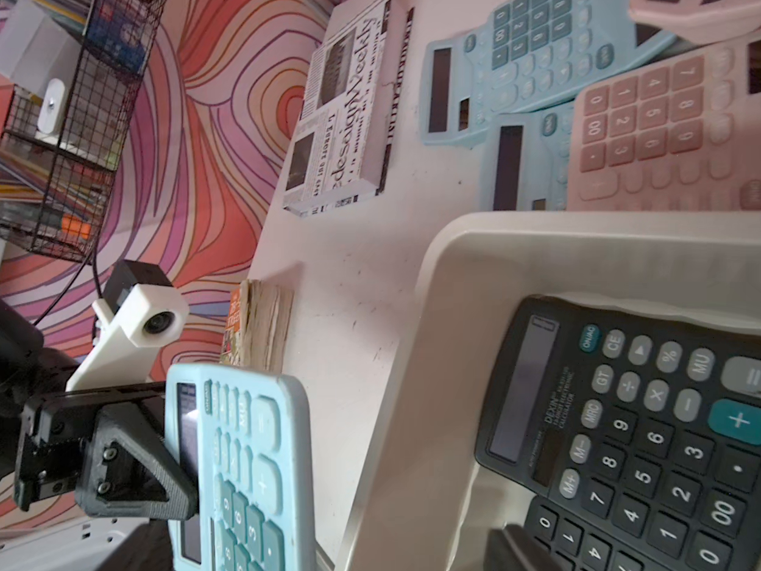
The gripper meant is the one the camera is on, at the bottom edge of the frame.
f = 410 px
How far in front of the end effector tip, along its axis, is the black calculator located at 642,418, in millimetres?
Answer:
127 millimetres in the pointing direction.
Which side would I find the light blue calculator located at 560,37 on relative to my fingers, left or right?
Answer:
Should be right.
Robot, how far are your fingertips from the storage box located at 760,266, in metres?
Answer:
0.189 metres away.
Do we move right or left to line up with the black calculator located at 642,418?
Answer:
It's right for the black calculator located at 642,418.
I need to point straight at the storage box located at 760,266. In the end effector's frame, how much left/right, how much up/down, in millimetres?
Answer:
The in-plane displacement from the gripper axis to the storage box located at 760,266 amounts to 163 millimetres to the right and 33 millimetres up.
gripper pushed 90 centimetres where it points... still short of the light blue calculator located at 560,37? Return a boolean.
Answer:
false
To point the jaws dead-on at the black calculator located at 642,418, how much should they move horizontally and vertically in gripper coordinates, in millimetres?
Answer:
The in-plane displacement from the gripper axis to the black calculator located at 642,418 amounts to 177 millimetres to the right and 68 millimetres down.
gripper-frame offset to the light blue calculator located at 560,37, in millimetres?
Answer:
It's 188 millimetres to the right, 130 millimetres up and 349 millimetres forward.
